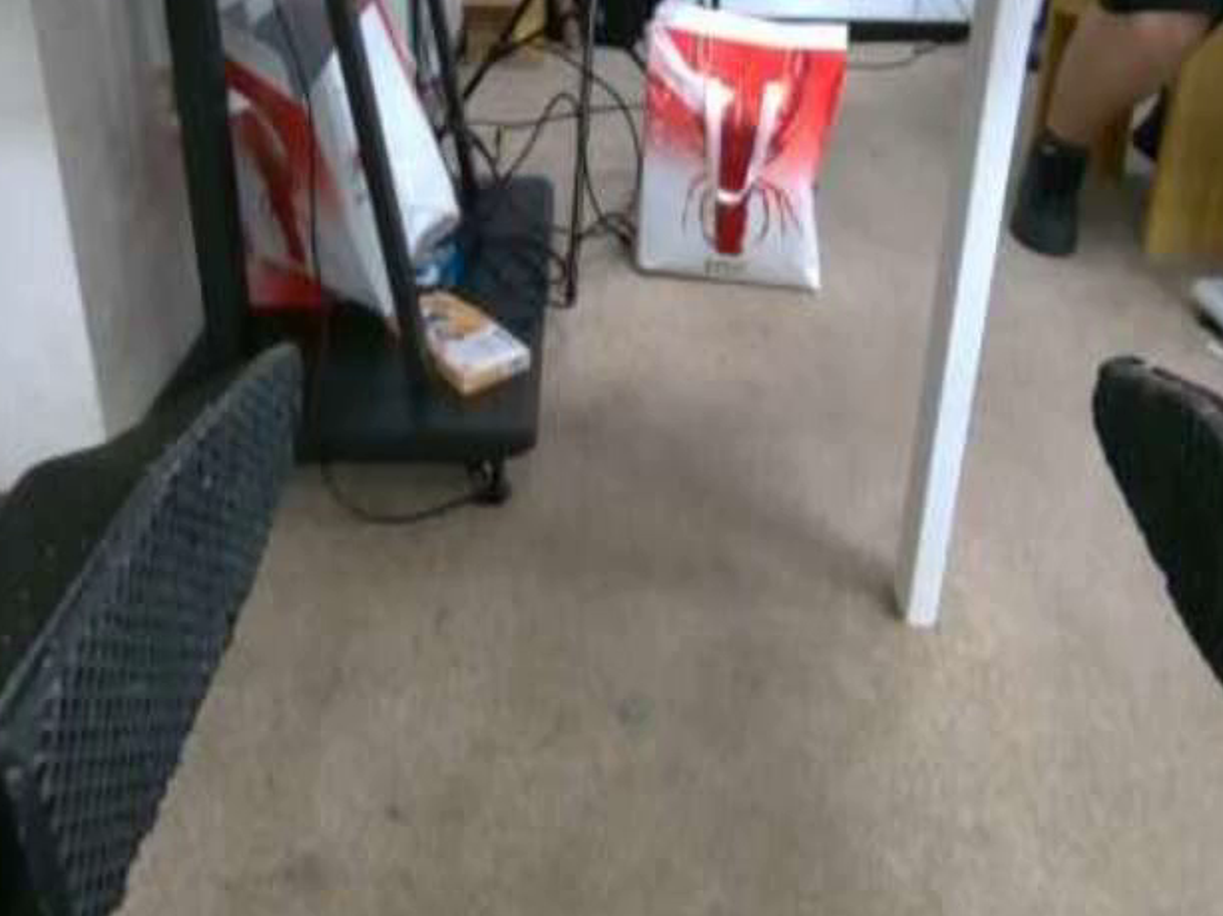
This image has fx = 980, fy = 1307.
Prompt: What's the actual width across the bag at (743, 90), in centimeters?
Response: 27 centimeters.

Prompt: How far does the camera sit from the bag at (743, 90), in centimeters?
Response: 143 centimeters.

